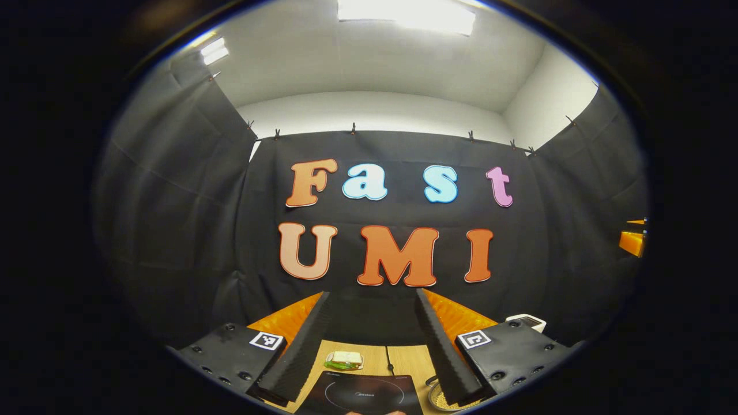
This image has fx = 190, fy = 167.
Give me the range from the camera to pixel (x=265, y=123). Give it in centimeters.
220.3 cm
What's the depth to pixel (x=409, y=77)? Give it in centimeters.
183.4 cm
Tell me the distance from the camera to pixel (x=308, y=112). Give it in centimeters.
218.5 cm
How far away from the viewer does pixel (x=220, y=148) sit? Give it in centimeters.
75.1 cm
